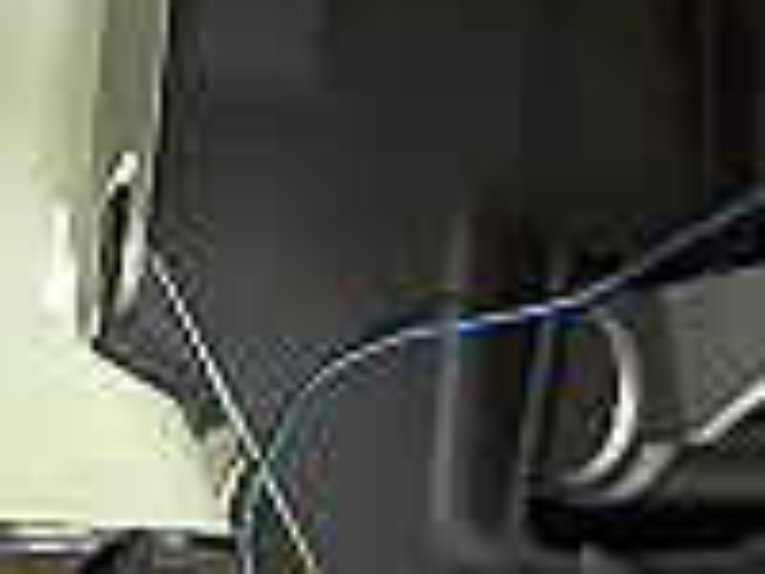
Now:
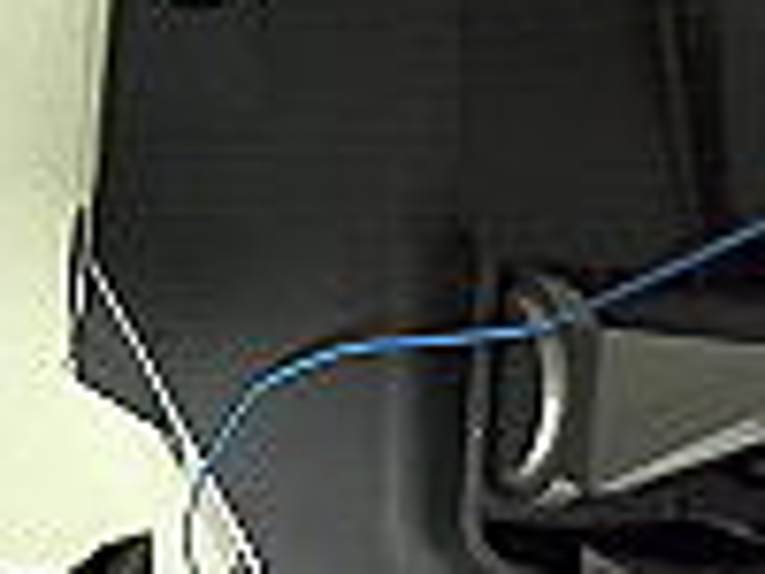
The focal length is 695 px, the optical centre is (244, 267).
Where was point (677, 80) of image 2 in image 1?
[712, 67]
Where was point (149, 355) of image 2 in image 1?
[207, 344]
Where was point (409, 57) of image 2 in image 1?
[480, 31]
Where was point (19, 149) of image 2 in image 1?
out of view
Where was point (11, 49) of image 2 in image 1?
out of view
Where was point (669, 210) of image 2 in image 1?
[693, 199]
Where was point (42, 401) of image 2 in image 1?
[22, 350]
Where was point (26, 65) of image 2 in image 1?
out of view
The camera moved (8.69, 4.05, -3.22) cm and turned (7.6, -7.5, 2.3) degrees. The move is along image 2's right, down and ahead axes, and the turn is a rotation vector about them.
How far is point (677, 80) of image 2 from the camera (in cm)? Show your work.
Match in image 1: (712, 67)
Lens distortion: small
Without the rotation = (712, 67) rotated by (-7.6, 7.5, -2.3) degrees = (832, 127)
Parallax in x = 832 - 677 = 155 px
Pixels from centre = 832 - 244 = 588 px
Depth = (focal length × move right - pixels from centre × move ahead) / parallax = (695 × 8.69 - 588 × (-3.22)) / 155 = (6039.55 - (-1893.36)) / 155 = 7932.91 / 155 = 51.2 cm
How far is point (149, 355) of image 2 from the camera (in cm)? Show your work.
Match in image 1: (207, 344)
Lens distortion: small
Without the rotation = (207, 344) rotated by (-7.6, 7.5, -2.3) degrees = (304, 439)
Parallax in x = 304 - 149 = 155 px
Pixels from centre = 304 - 244 = 60 px
Depth = (focal length × move right - pixels from centre × move ahead) / parallax = (695 × 8.69 - 60 × (-3.22)) / 155 = (6039.55 - (-193.2)) / 155 = 6232.75 / 155 = 40.2 cm
